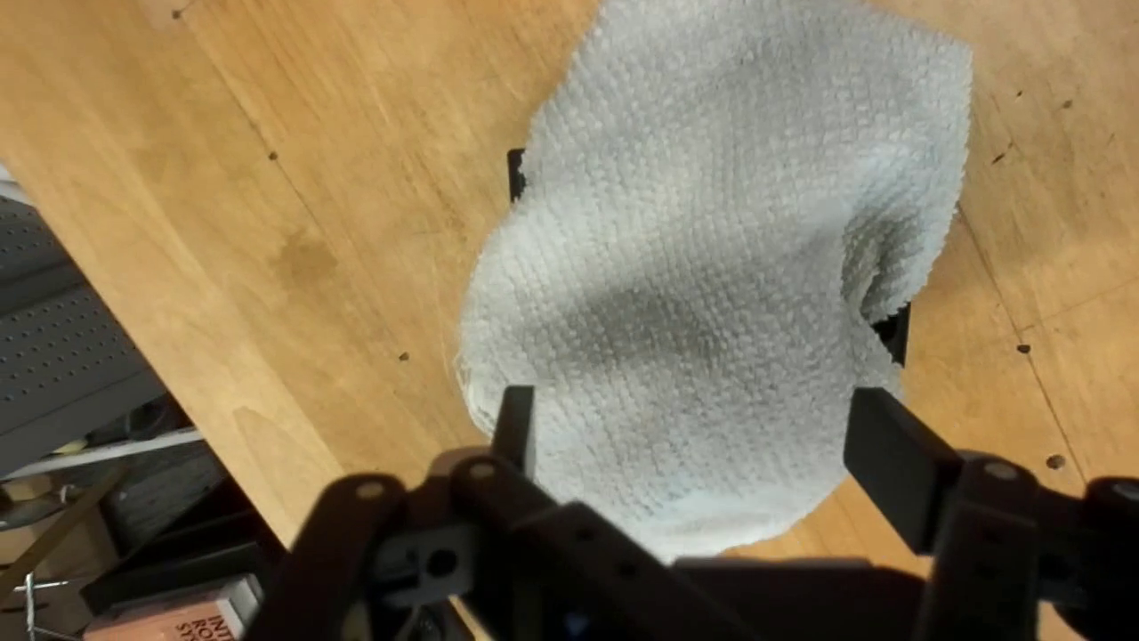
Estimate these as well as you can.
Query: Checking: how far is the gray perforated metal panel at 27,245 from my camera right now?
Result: about 86.5 cm
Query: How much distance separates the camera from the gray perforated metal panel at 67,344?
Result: about 101.1 cm
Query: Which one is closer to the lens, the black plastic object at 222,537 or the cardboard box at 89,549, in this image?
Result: the black plastic object
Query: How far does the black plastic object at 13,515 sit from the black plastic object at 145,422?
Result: about 38.8 cm
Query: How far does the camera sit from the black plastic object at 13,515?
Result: about 146.4 cm
